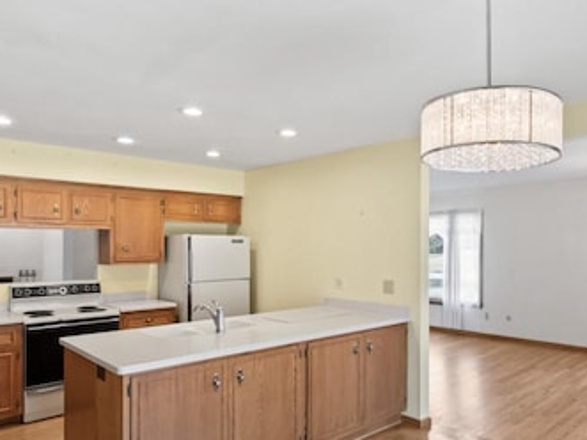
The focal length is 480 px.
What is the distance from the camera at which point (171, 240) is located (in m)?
5.29

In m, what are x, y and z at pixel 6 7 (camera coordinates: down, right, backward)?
(-0.81, -1.08, -2.07)

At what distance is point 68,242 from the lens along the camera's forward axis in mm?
4949

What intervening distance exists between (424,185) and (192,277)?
250 cm

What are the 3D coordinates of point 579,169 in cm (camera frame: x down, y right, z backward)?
(-62, 349, -549)

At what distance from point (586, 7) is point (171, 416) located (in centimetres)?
267

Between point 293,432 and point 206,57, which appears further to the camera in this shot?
point 293,432

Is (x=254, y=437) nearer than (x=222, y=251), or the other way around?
(x=254, y=437)

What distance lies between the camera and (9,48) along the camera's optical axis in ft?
8.14

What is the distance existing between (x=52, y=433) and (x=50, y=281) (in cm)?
145

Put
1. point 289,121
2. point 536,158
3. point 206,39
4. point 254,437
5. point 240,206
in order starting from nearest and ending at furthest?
point 536,158 < point 206,39 < point 254,437 < point 289,121 < point 240,206

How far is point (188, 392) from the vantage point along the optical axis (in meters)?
2.66

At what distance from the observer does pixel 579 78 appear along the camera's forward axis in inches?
97.6

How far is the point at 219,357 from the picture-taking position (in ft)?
9.09

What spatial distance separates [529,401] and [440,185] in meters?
3.62

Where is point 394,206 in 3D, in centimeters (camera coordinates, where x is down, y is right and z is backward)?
(-11, 87, -400)

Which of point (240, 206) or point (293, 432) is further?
point (240, 206)

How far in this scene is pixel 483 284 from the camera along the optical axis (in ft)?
24.0

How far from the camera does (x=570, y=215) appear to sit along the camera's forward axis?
6278mm

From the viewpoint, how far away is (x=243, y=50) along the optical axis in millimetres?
2344

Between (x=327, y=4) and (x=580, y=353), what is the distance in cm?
610

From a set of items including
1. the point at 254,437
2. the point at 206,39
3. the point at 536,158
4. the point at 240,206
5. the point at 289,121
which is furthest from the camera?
the point at 240,206

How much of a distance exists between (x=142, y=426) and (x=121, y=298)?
2907 mm
